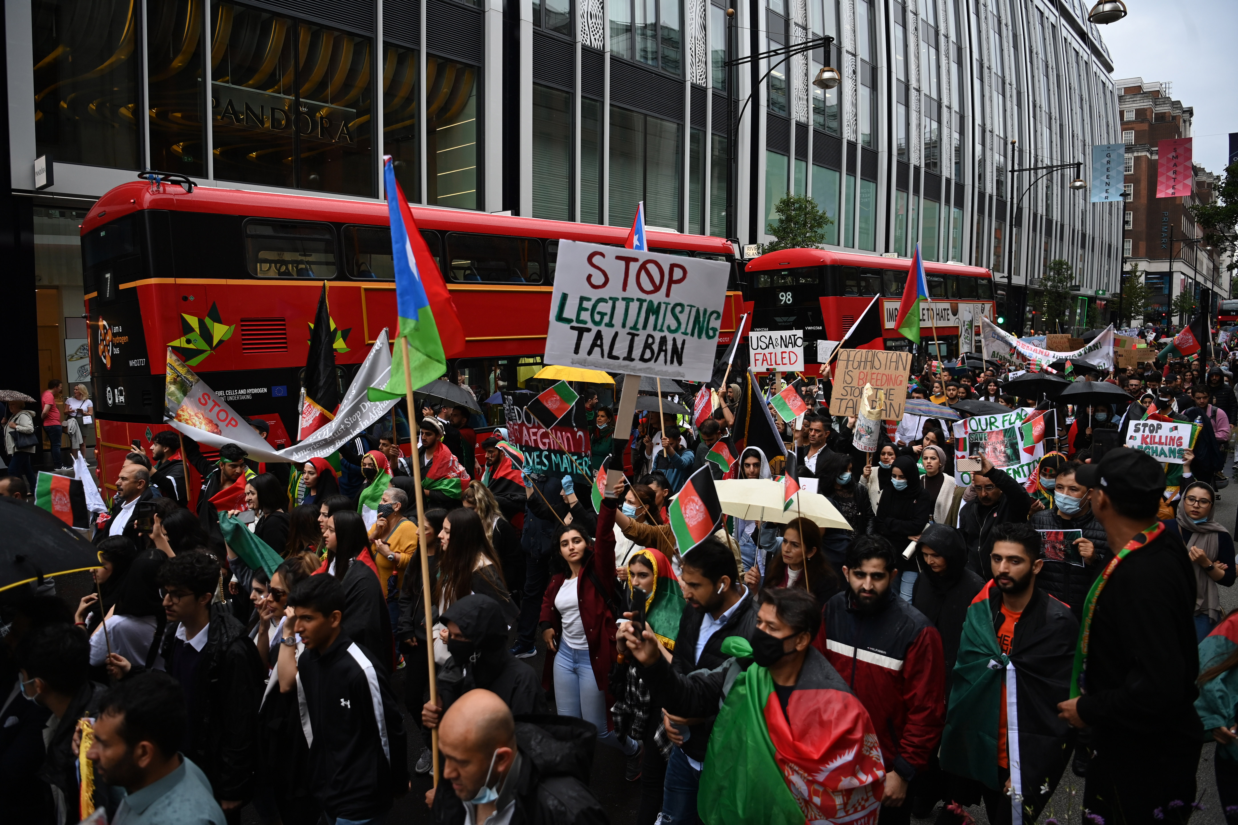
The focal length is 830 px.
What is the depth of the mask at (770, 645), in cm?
237.0
